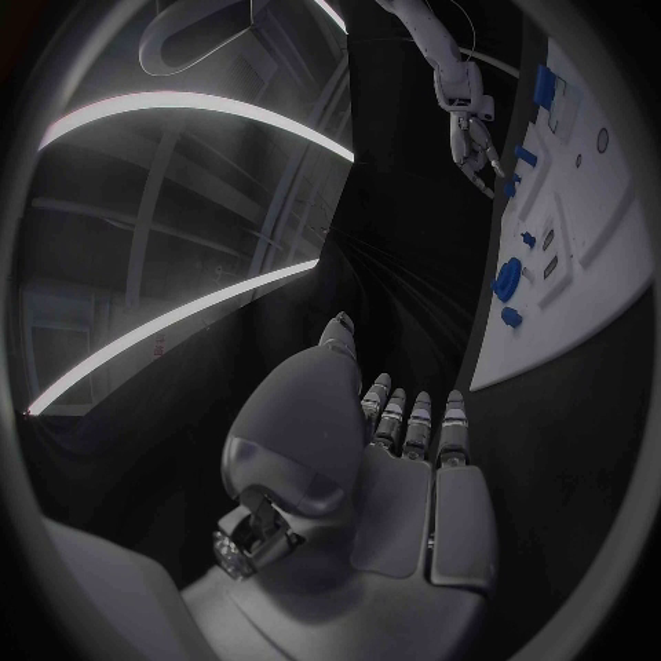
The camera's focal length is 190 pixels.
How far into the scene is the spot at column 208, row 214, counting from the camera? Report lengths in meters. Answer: 1.708
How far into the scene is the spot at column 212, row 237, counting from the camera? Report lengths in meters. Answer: 1.899
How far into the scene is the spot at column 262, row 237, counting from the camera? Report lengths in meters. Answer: 2.390
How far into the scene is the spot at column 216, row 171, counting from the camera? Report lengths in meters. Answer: 1.524
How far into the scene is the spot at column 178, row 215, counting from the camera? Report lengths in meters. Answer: 1.424
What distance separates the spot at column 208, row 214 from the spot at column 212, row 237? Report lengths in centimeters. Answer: 25.1
